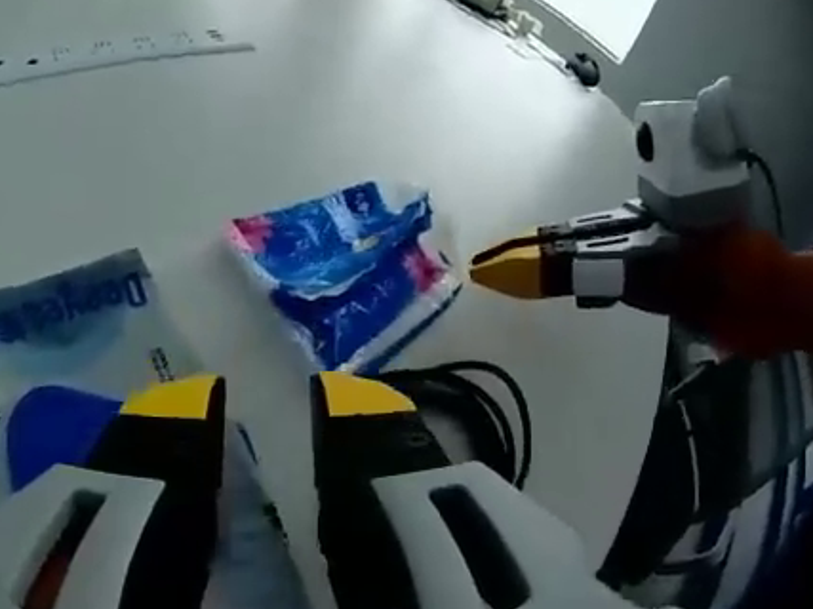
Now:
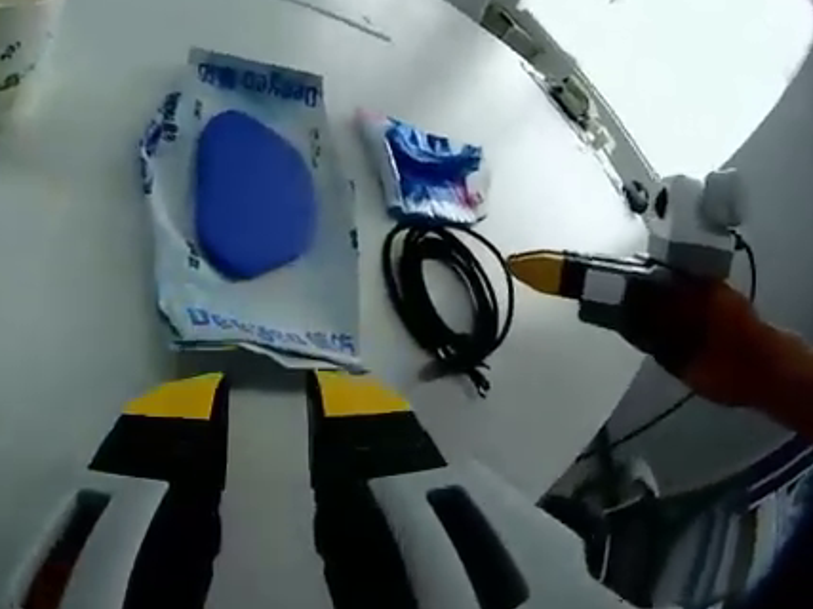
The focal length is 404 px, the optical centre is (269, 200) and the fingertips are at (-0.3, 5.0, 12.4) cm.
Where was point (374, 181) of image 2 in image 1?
[280, 354]
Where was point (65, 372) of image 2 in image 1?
out of view
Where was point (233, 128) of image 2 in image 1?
[40, 427]
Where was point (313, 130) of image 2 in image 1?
[154, 351]
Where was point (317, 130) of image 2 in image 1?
[159, 349]
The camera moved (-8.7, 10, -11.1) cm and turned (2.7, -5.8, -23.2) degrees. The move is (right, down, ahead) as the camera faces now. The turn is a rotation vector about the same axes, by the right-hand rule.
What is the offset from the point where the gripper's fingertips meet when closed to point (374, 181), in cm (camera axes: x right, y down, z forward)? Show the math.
Same point in image 1: (280, 354)
Lens distortion: small
Corrected for the turn = (280, 354) rotated by (-2.7, 5.8, 23.2) degrees = (254, 376)
Disparity in y = 376 − 181 = 195 px
Pixels from centre = 376 − 200 = 176 px
Depth = (focal length × move down − pixels from centre × move ahead) / disparity = (404 × 10 − 176 × (-11.1)) / 195 = (4040 − (-1953.6)) / 195 = 5993.6 / 195 = 30.7 cm
Right of the camera ≈ 8.2 cm
Down from the camera ≈ -1.5 cm
From the fingertips = (right, down, depth) − fingertips = (8.2, -1.5, 30.7) − (-0.3, 5.0, 12.4) = (8.5, -6.5, 18.3) cm
Would the fingertips close on that exact spot? no
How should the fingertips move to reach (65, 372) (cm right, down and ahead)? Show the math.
Same point in image 1: out of view, so can't triangulate
Estimated depth ≈ 13.3 cm
Right of the camera ≈ -8.0 cm
Down from the camera ≈ 6.7 cm
From the fingertips = (right, down, depth) − fingertips = (-8.0, 6.7, 13.3) − (-0.3, 5.0, 12.4) = (-7.7, 1.7, 0.9) cm
Would the fingertips close on that exact spot? no
